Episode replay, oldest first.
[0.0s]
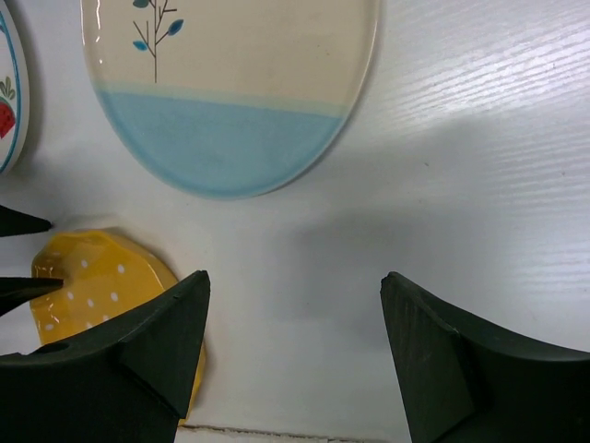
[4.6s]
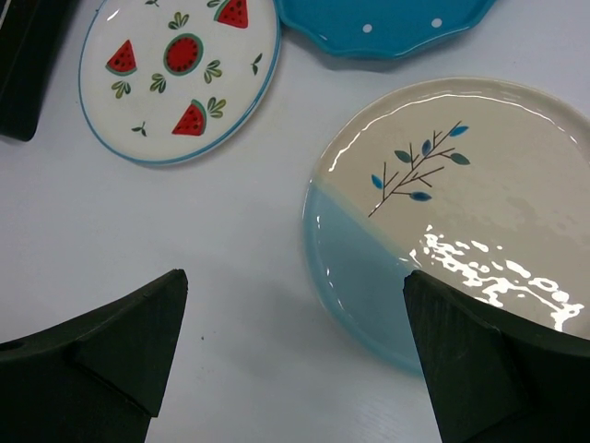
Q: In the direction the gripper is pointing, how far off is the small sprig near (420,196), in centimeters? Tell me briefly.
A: The small sprig near (420,196): 10.1 centimeters.
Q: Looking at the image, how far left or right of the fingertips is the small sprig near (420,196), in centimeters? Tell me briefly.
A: About 8.7 centimeters to the right, I think.
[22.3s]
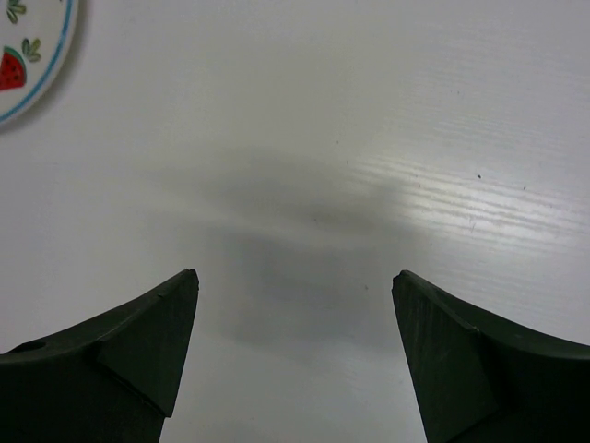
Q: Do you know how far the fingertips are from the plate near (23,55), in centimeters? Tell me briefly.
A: Roughly 27.8 centimeters.
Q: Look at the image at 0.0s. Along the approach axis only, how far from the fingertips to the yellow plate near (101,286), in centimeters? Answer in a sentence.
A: It's 9.0 centimeters.
